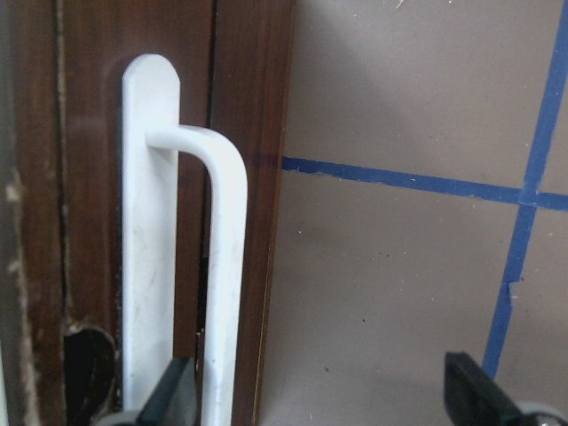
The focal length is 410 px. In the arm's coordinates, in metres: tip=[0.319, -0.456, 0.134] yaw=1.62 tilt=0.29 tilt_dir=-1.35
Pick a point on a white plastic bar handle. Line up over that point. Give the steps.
White plastic bar handle: at (154, 137)
Where the gripper would land: (360, 266)
Error right in the picture ~ -0.043 m
Error up in the picture ~ 0.086 m
Picture right, in the arm's axes = (cos(yaw), sin(yaw)) = (cos(1.62), sin(1.62)) = (-0.049, 0.999)
Picture up, in the arm's axes = (-sin(yaw), cos(yaw)) = (-0.999, -0.049)
Move = error right * picture right + error up * picture up = -0.043 * (-0.049, 0.999) + 0.086 * (-0.999, -0.049) = (-0.084, -0.047) m
Target = tip + move = (0.319, -0.456) + (-0.084, -0.047) = (0.235, -0.503) m
Distance to move = sqrt((-0.084)**2 + (-0.047)**2) = 0.096 m
Lined up already (within 0.02 m)? 0.096 >= 0.02, so no
